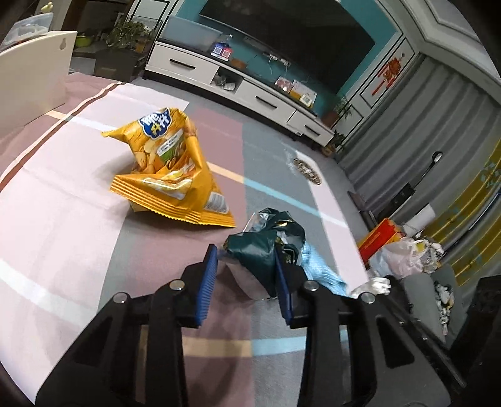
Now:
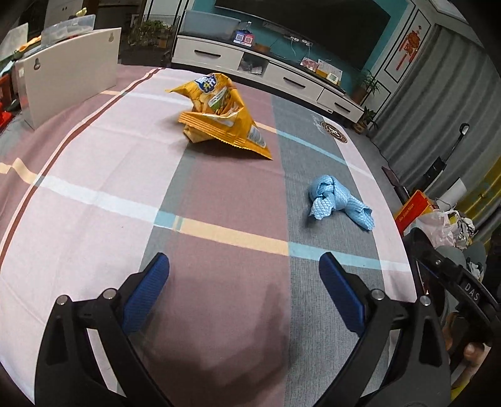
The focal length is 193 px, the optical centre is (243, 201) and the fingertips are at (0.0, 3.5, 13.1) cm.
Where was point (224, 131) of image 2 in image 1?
[173, 204]
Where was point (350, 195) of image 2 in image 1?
[324, 266]
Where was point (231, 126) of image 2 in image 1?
[182, 198]
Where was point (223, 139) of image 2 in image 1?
[170, 215]
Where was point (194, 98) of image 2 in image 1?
[137, 149]
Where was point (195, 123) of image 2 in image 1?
[133, 193]
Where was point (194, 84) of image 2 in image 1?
[138, 126]
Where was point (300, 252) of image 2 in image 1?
[265, 348]
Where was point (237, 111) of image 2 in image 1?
[191, 177]
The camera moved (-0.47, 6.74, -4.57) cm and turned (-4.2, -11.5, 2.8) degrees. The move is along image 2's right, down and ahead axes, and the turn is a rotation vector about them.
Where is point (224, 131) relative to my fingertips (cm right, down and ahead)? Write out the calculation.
In image 1: (173, 204)
Lens distortion: too large to triangulate
Depth ≈ 19.2 cm
Right of the camera ≈ -1.9 cm
Down from the camera ≈ -7.3 cm
Offset = (right, down, depth) - fingertips = (-1.9, -7.3, 19.2) - (0.0, 3.5, 13.1) = (-1.9, -10.8, 6.1) cm
Between the fingers? no
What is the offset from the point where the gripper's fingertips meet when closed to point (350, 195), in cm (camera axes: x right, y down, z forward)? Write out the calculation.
In image 1: (324, 266)
Lens distortion: too large to triangulate
Depth ≈ 21.4 cm
Right of the camera ≈ 13.3 cm
Down from the camera ≈ -0.7 cm
Offset = (right, down, depth) - fingertips = (13.3, -0.7, 21.4) - (0.0, 3.5, 13.1) = (13.3, -4.2, 8.3) cm
Between the fingers? no
